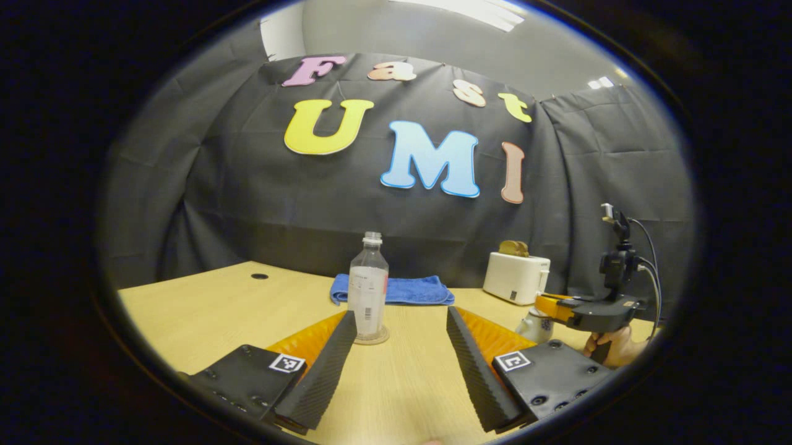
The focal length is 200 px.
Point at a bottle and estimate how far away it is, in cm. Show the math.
Position in the image: (367, 295)
Edges: (348, 288), (386, 288)
Apparent size = 386 − 348 = 38 px
Real size ≈ 6.1 cm
Distance = focal length × real size ÷ apparent size = 200 × 6.1 ÷ 38 = 32.1 cm
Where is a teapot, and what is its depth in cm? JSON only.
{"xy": [533, 324], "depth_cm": 25.0}
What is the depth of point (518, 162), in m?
0.751
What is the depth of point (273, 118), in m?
0.619
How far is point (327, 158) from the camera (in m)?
0.647
